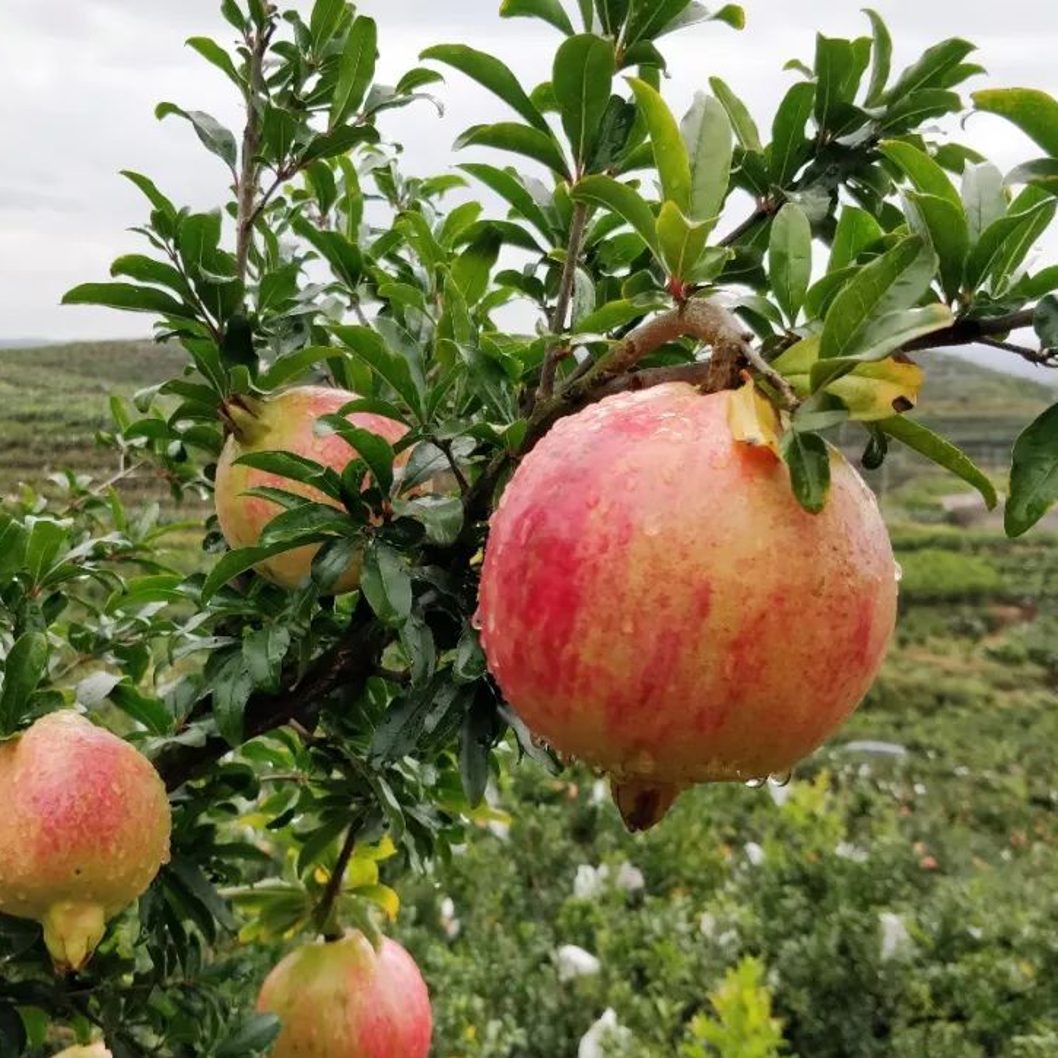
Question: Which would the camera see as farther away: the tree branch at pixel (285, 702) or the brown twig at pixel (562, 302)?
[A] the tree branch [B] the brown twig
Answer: A

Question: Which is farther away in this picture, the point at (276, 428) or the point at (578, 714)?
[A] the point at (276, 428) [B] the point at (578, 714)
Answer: A

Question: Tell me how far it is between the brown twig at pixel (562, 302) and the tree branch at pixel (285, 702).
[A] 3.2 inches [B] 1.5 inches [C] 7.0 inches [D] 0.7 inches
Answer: C

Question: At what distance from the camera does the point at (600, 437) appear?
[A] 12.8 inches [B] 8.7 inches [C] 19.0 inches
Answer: A

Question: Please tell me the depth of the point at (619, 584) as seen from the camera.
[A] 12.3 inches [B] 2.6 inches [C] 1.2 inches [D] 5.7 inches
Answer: A

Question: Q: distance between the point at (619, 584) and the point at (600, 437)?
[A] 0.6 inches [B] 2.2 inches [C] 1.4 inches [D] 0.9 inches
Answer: C

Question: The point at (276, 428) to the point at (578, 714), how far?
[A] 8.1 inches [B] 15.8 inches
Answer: A

